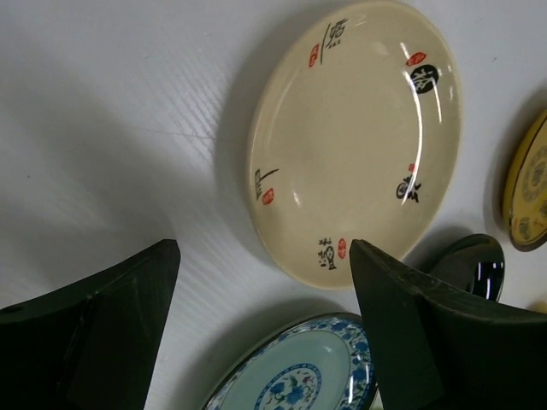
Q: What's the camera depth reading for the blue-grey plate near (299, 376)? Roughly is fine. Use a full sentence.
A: The distance from the camera to the blue-grey plate near (299, 376) is 22 cm.
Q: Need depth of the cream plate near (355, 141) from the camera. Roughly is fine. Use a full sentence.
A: In this image, the depth of the cream plate near (355, 141) is roughly 19 cm.
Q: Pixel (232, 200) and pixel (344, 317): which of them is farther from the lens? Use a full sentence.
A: Of pixel (232, 200) and pixel (344, 317), the more distant from the viewpoint is pixel (344, 317).
